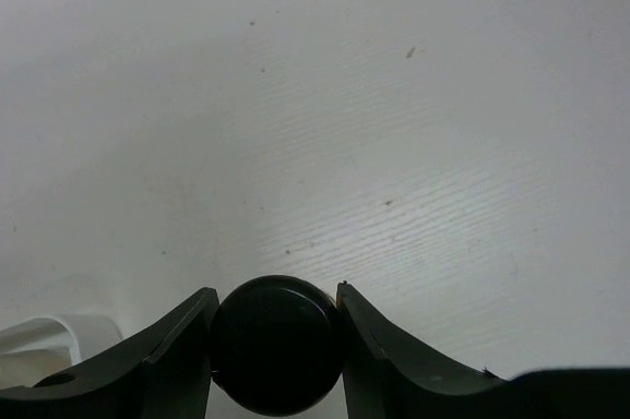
### Depth estimate for the item seen at (x=273, y=351), please. [inches] No need to be exact.
5 inches

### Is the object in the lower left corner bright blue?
No, the object in the lower left corner is white.

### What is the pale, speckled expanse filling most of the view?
A white surface, likely a tabletop.

### Could you tell me whether the item seen at (x=273, y=351) would fit into a gap 2.7 inches wide?
yes

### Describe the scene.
A pale, mostly bare surface with small dark specks and faint lines of glare fills most of the view. At the bottom, black gripper fingers sit on either side of a glossy, round black object. Part of a white object with a rounded rim shows in the lower left corner.

